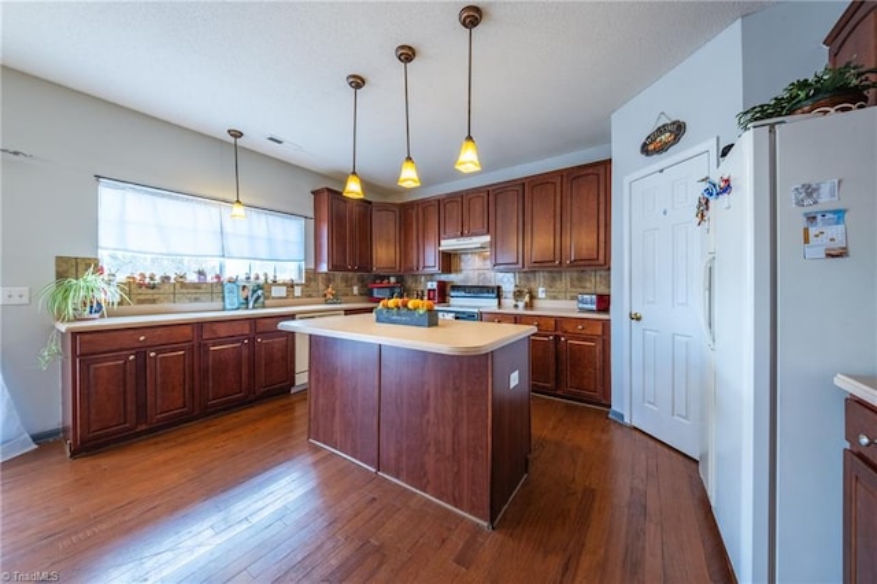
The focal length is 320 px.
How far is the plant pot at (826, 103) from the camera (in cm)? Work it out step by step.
Opposite edges: (794, 110), (868, 99)
Physical size ~ 26.7 cm
Size in the image = sqrt((868 - 794)**2 + (110 - 99)**2) = 75 px
Distance from the camera = focal length * physical size / size in the image = 320 * 26.7 / 75 = 113.9 cm
